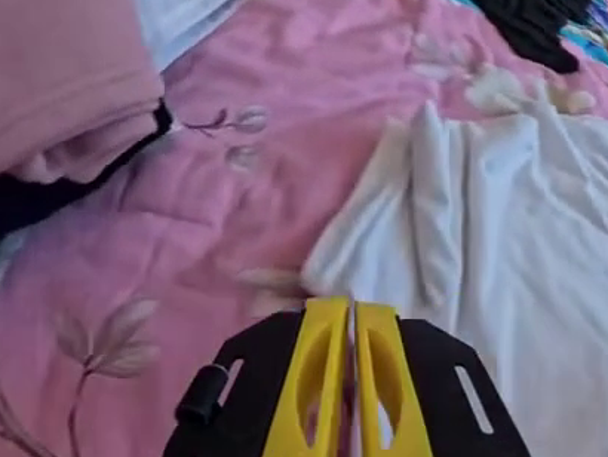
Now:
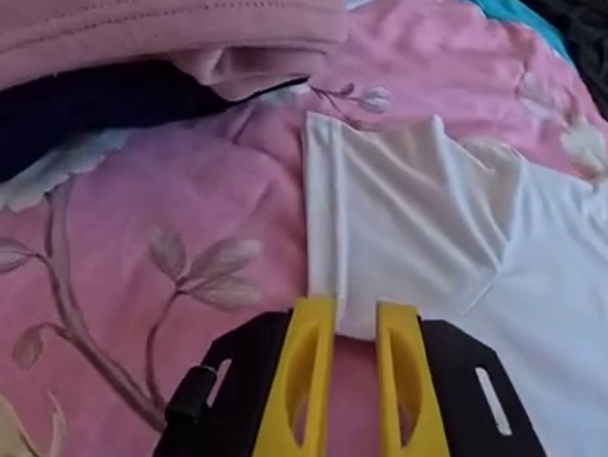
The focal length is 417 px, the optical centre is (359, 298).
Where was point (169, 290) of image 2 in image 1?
[79, 372]
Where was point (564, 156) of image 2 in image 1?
[473, 111]
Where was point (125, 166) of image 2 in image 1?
[26, 266]
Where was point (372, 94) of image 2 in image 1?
[247, 114]
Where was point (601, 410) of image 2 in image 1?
[552, 375]
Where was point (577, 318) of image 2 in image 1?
[508, 283]
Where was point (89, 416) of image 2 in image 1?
out of view
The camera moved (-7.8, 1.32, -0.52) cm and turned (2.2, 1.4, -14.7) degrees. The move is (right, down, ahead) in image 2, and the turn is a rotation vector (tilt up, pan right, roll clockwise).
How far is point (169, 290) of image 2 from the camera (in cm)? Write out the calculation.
Same point in image 1: (79, 372)
Lens distortion: too large to triangulate
Estimated depth: about 22.2 cm
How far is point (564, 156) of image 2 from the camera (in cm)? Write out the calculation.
Same point in image 1: (473, 111)
Lens distortion: too large to triangulate
Estimated depth: about 42.4 cm
